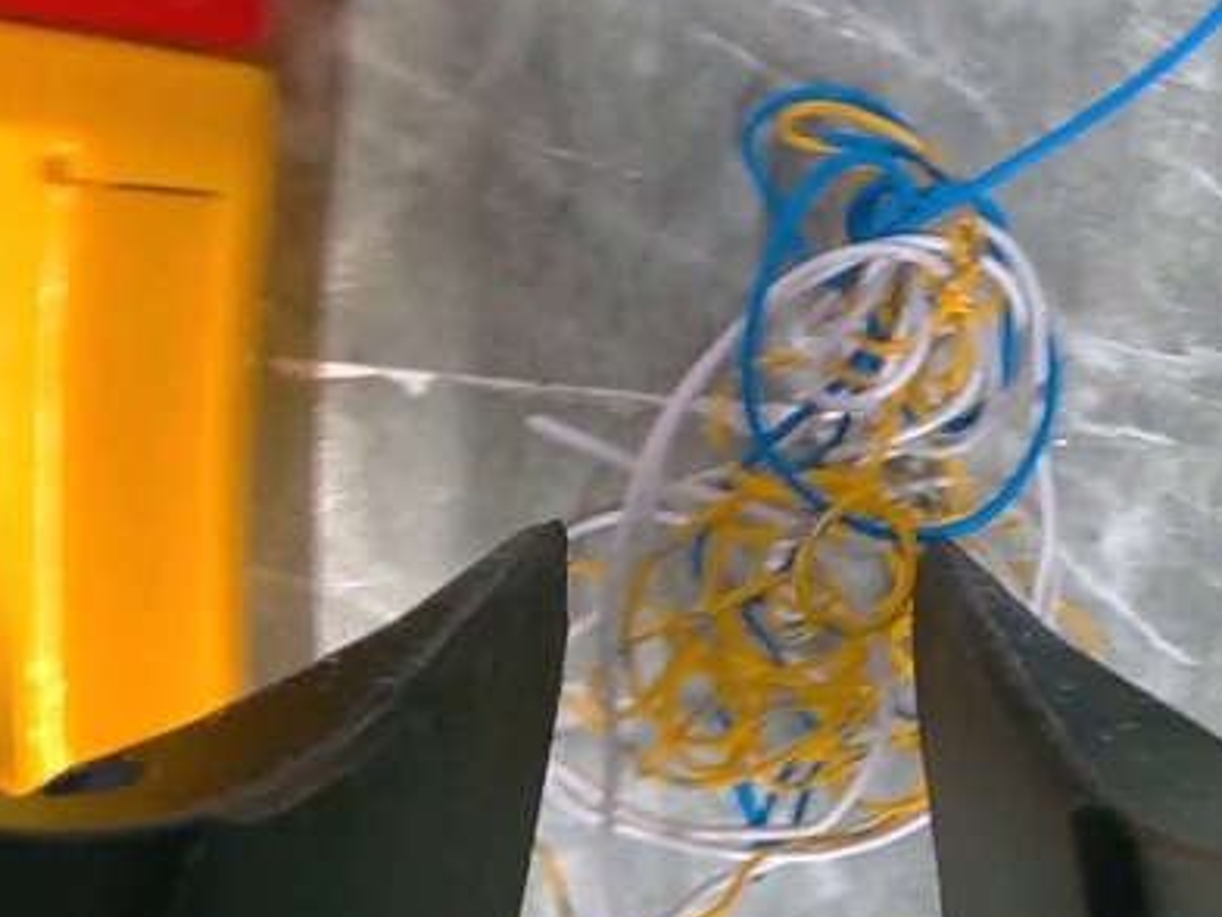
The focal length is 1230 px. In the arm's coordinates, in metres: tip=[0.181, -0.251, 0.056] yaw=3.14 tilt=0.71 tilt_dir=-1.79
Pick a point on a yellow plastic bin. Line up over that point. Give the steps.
Yellow plastic bin: at (26, 207)
Where the gripper would land: (698, 472)
Offset right in the picture ≈ -0.077 m
Offset up in the picture ≈ 0.043 m
Picture right, in the arm's axes = (cos(yaw), sin(yaw)) = (cos(3.14), sin(3.14)) = (-1.000, 0.002)
Picture up, in the arm's axes = (-sin(yaw), cos(yaw)) = (-0.002, -1.000)
Move = offset right · picture right + offset up · picture up = -0.077 · (-1.000, 0.002) + 0.043 · (-0.002, -1.000) = (0.077, -0.043) m
Target = tip + move = (0.181, -0.251) + (0.077, -0.043) = (0.258, -0.294) m
Length of the move = √(0.077² + (-0.043)²) = 0.088 m
Lined up before moving (within 0.02 m)? 0.088 ≥ 0.02, so no
